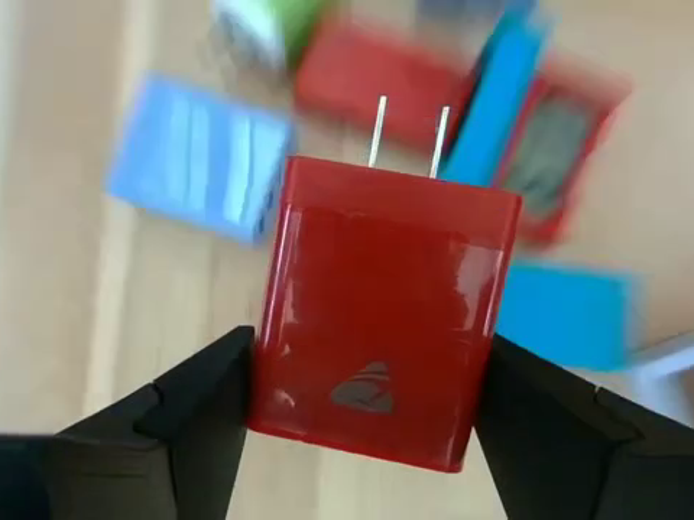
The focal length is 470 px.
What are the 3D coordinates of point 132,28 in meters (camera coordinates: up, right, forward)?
(0.104, -0.096, 0.201)

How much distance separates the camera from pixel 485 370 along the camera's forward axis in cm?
9.1

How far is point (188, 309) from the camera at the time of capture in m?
0.190

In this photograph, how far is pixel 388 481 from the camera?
18.7 centimetres

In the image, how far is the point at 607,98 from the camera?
204mm

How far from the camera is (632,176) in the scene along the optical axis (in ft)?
0.668

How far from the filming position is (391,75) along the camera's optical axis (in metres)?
0.189

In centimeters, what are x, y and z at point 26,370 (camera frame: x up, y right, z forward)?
(-4.6, -13.4, 18.4)

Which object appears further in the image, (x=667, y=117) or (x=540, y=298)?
(x=667, y=117)

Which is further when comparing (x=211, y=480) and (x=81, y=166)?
(x=81, y=166)

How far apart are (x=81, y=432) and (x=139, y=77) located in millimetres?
185

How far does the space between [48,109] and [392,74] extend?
0.150 metres

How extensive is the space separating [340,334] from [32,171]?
0.583 feet

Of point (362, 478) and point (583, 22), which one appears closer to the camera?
point (362, 478)

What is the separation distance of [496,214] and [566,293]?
0.360 feet

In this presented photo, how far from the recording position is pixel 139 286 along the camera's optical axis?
190 millimetres

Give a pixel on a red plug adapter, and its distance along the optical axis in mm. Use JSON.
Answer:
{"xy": [380, 309], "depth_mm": 90}

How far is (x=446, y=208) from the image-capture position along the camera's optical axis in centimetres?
8.9
